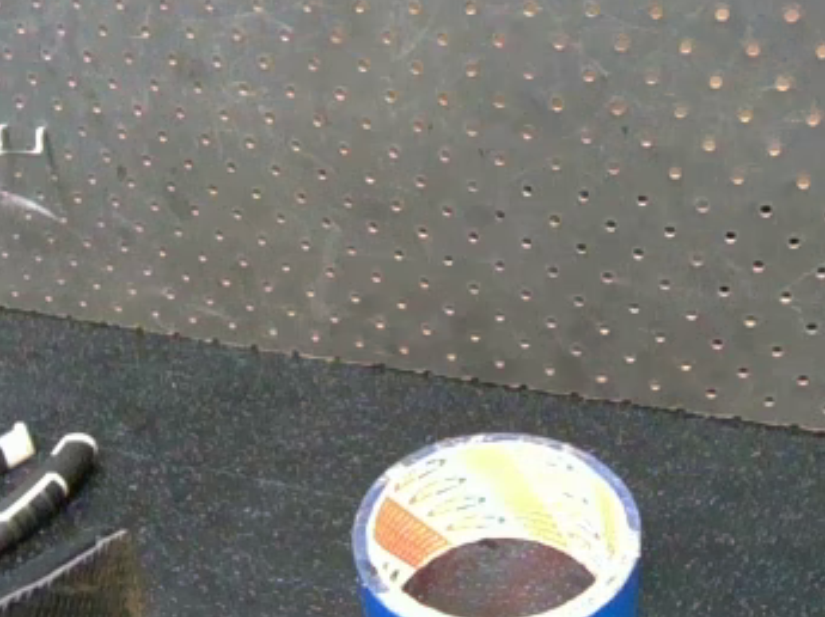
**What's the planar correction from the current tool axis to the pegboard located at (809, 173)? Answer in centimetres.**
12.2 cm to the right, then 3.2 cm down

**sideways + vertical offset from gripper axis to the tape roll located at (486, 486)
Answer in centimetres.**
0.8 cm to the left, then 12.7 cm down

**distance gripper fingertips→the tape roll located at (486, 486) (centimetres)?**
19.9 cm

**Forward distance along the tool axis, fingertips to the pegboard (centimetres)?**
23.5 cm

